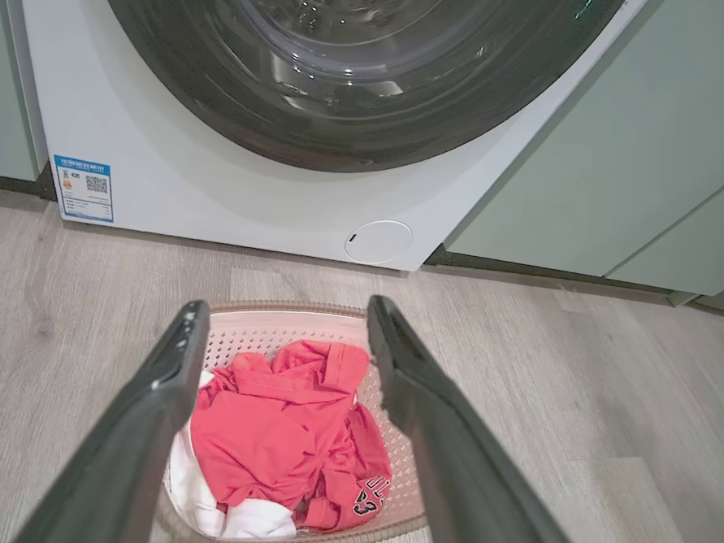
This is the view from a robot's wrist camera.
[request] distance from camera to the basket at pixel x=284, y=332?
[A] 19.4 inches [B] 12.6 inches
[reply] A
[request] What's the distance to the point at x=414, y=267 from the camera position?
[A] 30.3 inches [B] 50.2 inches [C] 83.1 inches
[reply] A
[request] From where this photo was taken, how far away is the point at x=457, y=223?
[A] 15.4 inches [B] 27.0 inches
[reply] B
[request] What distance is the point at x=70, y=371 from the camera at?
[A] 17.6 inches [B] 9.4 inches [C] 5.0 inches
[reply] A
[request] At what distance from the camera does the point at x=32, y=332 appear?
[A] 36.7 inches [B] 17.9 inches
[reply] B
